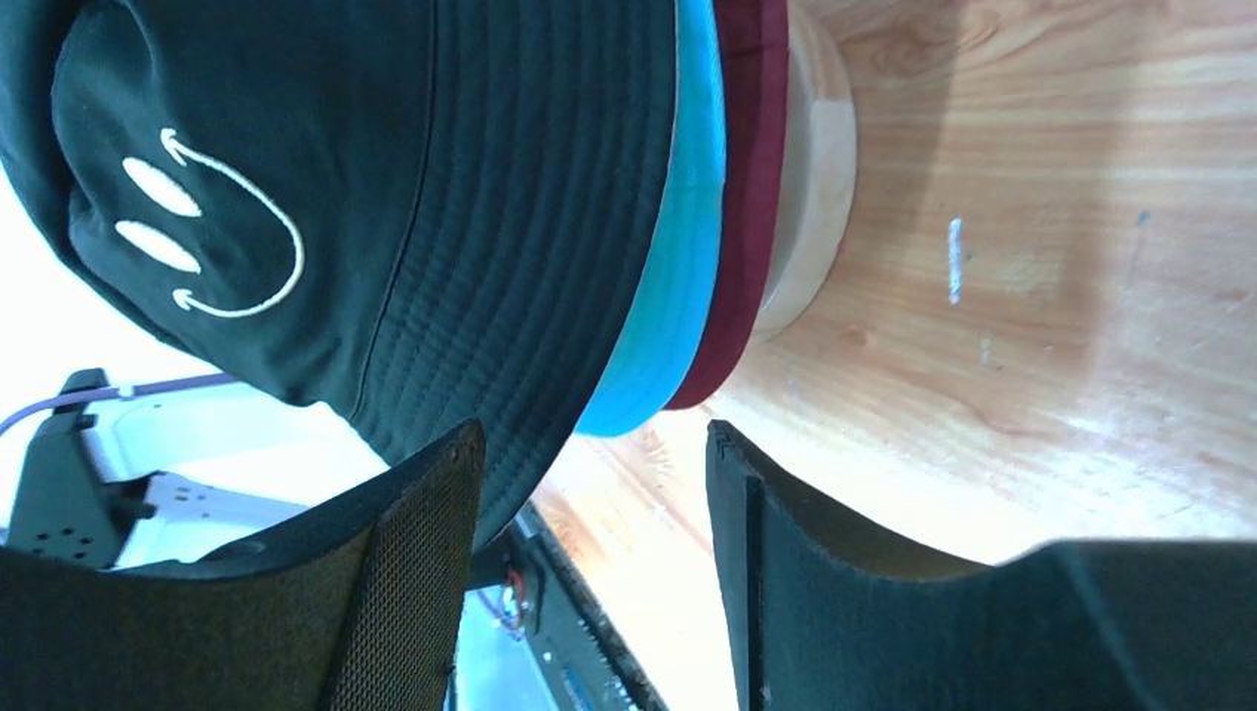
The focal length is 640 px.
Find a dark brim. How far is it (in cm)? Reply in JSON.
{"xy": [521, 262], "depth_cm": 14.6}
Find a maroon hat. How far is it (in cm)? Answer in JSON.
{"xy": [756, 162], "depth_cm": 16.2}
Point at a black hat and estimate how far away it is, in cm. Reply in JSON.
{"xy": [343, 181], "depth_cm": 14.9}
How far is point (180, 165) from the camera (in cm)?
14.7
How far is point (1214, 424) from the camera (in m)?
0.142
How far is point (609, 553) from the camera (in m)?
0.459
